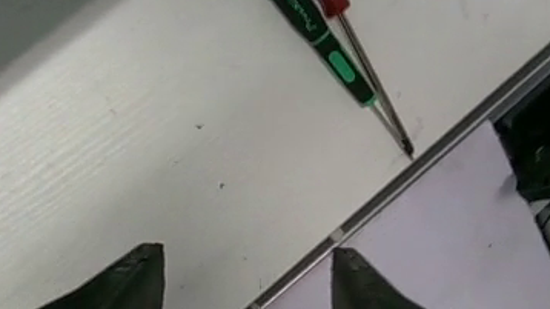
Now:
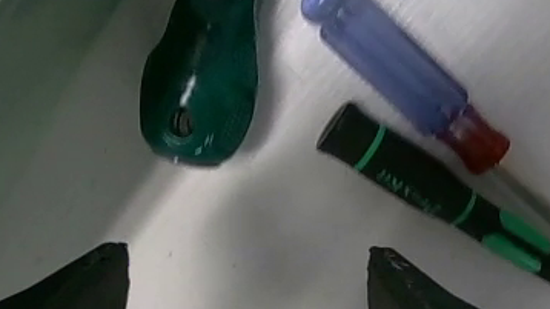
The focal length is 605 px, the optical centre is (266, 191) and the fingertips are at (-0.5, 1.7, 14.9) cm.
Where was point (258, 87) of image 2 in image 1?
out of view
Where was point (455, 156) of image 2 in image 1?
[323, 3]
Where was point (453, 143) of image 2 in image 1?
out of view
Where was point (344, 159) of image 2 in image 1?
out of view
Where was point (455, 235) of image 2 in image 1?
[310, 56]
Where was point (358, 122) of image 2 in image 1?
out of view
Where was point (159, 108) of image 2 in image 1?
out of view
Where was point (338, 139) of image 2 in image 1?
out of view
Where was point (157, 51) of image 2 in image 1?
out of view
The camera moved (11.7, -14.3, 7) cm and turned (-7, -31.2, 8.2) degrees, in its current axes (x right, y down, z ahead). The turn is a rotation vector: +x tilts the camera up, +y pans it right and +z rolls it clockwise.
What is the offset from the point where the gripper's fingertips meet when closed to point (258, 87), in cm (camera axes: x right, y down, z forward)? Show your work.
In image 1: out of view, so can't triangulate
Depth by eye ≈ 19.1 cm
Right of the camera = (x - centre x) × depth / focal length = (258 - 266) × 19.1 / 605 = -0.3 cm
Down from the camera = (y - centre y) × depth / focal length = (87 - 191) × 19.1 / 605 = -3.3 cm
From the fingertips = (right, down, depth) - fingertips = (-0.3, -3.3, 19.1) - (-0.5, 1.7, 14.9) = (0.2, -5.0, 4.2) cm
Between the fingers? no
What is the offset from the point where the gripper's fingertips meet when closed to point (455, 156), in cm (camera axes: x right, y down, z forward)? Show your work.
In image 1: (323, 3)
Lens distortion: small
Without the rotation = (323, 3) rotated by (7, 31.2, -8.2) degrees = (683, -175)
Shift in y = -175 - 156 = -331 px
Pixels from centre = -175 - 191 = -366 px
Depth = (focal length × move down - pixels from centre × move ahead) / shift = (605 × (-14.3) - (-366) × 7) / (-331) = (-8651.5 - (-2562)) / (-331) = -6089.5 / (-331) = 18.4 cm
Right of the camera = (x - centre x) × depth / focal length = (455 - 266) × 18.4 / 605 = 5.7 cm
Down from the camera = (y - centre y) × depth / focal length = (156 - 191) × 18.4 / 605 = -1.1 cm
From the fingertips = (right, down, depth) - fingertips = (5.7, -1.1, 18.4) - (-0.5, 1.7, 14.9) = (6.2, -2.8, 3.5) cm
Between the fingers? no
